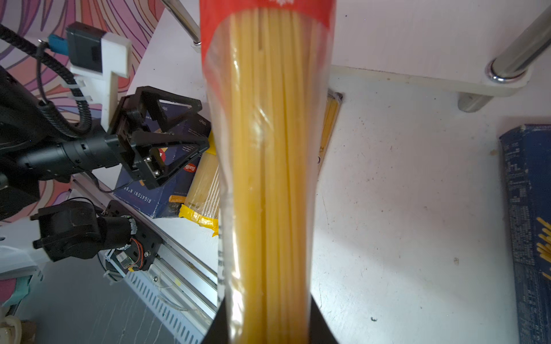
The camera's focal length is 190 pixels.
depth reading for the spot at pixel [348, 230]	28.5 cm.
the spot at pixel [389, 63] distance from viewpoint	24.8 cm.
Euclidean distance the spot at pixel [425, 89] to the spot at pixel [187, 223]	46.3 cm.
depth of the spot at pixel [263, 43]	6.8 cm.
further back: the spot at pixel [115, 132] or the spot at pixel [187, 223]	The spot at pixel [187, 223].
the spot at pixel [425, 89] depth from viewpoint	28.5 cm.
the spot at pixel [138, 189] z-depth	37.3 cm.
